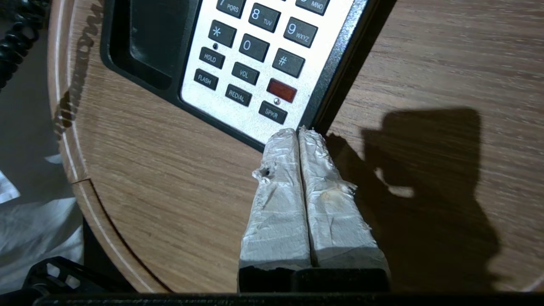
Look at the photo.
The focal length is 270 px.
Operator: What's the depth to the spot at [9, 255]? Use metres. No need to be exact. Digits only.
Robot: 0.50
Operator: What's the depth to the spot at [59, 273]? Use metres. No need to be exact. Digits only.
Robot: 0.46
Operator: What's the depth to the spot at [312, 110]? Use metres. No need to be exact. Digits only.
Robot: 0.13
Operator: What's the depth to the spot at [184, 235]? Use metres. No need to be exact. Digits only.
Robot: 0.21
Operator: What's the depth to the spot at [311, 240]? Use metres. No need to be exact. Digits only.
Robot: 0.07
